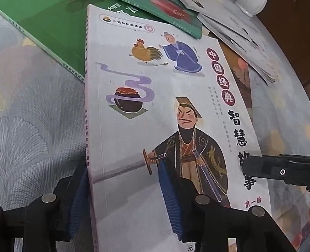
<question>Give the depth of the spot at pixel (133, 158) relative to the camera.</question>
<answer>13 centimeters.</answer>
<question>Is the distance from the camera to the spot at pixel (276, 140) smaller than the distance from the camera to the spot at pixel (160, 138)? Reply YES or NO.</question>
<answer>NO.</answer>
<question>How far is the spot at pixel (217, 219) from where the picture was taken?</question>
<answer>7 centimeters.</answer>
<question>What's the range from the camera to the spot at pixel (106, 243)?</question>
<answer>10 centimeters.</answer>
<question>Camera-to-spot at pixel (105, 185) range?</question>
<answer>11 centimeters.</answer>
